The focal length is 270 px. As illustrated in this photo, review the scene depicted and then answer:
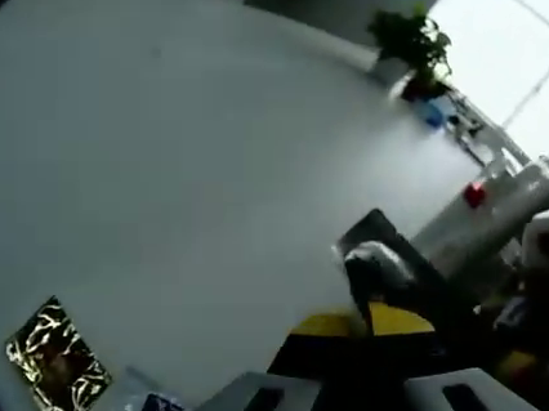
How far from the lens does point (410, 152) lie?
52.4 centimetres

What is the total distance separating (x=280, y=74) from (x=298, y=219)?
36.3cm

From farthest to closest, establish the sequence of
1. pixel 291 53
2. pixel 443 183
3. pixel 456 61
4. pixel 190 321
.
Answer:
pixel 456 61 → pixel 291 53 → pixel 443 183 → pixel 190 321

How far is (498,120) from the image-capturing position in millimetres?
1586

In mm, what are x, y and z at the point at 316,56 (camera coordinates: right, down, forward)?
(106, -457, 746)

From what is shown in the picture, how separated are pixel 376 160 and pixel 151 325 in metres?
0.40

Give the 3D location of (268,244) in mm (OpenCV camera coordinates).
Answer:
(-5, 32, 227)

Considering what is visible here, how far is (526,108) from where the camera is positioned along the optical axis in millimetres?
1377

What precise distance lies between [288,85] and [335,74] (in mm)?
301

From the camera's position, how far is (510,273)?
0.414 ft

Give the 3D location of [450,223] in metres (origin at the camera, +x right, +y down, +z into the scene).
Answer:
(0.124, 0.015, 0.167)

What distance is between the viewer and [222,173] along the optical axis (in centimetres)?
26.0

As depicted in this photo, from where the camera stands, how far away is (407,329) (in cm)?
7.7

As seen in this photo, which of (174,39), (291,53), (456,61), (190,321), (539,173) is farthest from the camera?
(456,61)

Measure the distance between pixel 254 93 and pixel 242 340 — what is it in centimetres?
34.8

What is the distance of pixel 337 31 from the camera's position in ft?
7.18

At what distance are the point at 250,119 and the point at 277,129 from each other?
3.9cm

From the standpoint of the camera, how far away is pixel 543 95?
1.23 m

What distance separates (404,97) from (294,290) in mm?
991

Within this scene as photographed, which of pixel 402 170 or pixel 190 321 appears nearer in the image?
pixel 190 321

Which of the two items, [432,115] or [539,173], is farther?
[432,115]

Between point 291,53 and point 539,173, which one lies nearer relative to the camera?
point 539,173

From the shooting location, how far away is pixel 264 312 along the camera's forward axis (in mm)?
182
